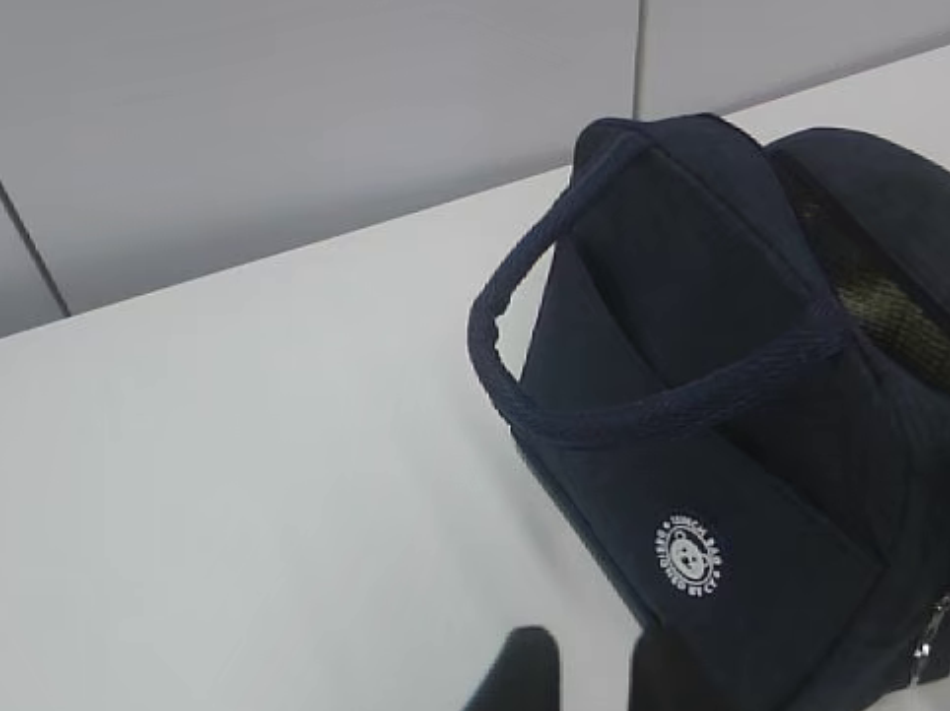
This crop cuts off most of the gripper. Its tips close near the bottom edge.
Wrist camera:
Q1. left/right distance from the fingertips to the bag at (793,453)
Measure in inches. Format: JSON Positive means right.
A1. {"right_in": 2.6}

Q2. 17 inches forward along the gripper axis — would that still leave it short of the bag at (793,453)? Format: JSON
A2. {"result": false}

